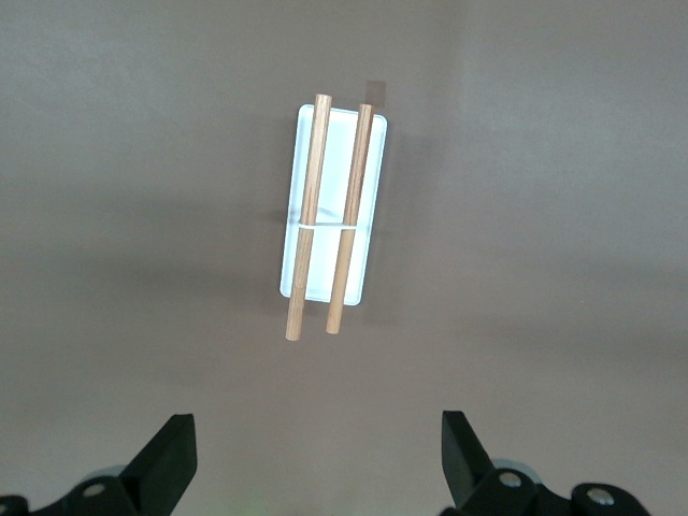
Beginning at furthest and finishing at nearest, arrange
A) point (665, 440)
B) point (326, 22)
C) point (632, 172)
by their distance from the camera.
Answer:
point (665, 440) → point (632, 172) → point (326, 22)

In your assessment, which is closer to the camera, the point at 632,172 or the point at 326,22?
the point at 326,22

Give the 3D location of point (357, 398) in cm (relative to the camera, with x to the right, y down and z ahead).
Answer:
(1.4, 19.4, 59.4)

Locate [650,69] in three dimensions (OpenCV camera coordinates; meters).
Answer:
(0.360, -0.229, 0.490)

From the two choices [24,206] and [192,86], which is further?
[24,206]

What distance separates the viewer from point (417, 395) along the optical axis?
23.36 inches

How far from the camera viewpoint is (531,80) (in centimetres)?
49.2

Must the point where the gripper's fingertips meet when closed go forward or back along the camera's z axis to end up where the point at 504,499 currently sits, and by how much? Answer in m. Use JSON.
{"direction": "back", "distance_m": 0.068}

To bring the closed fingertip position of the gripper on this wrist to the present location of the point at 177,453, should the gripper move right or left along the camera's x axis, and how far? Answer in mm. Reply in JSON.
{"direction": "left", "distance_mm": 45}

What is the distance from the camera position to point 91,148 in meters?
0.51

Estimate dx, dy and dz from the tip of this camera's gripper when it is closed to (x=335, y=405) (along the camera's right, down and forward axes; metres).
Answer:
(-0.006, 0.143, 0.433)

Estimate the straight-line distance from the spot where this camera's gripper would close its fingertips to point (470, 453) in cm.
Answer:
6.5

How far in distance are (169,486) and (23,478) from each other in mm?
701

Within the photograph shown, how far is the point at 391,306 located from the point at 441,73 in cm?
29.6

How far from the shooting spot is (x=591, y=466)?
24.56 inches

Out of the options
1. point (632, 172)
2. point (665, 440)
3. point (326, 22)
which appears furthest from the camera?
point (665, 440)

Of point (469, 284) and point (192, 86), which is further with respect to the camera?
point (469, 284)

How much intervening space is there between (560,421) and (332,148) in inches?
19.94

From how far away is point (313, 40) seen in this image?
480 millimetres

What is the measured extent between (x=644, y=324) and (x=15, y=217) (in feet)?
2.78

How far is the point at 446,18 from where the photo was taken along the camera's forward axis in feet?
1.56

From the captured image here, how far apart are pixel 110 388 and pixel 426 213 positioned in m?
0.50

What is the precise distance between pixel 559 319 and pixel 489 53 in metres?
0.36

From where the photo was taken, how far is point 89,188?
20.51 inches

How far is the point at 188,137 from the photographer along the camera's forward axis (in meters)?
0.51

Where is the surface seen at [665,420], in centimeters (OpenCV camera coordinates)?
(46.6, 23.2, 60.5)

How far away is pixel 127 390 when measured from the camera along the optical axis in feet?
1.93
